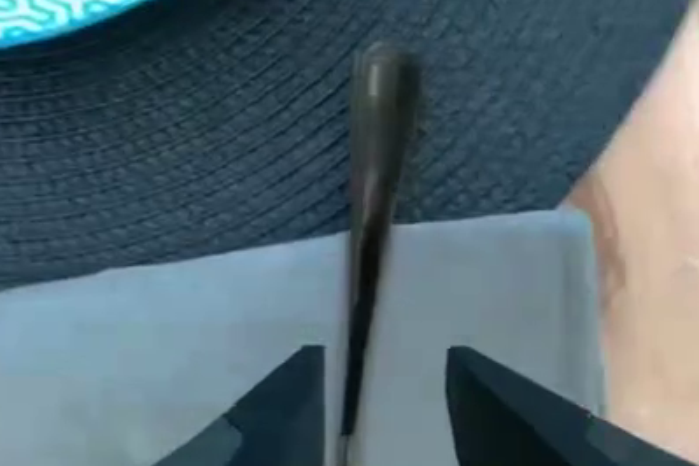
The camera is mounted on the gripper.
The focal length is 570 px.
[INFO] wrist image vertical delta from the tool axis to the thin metal utensil handle (cm): up: 6
[INFO] forward distance from the fingertips along the approach axis to the thin metal utensil handle (cm): 5
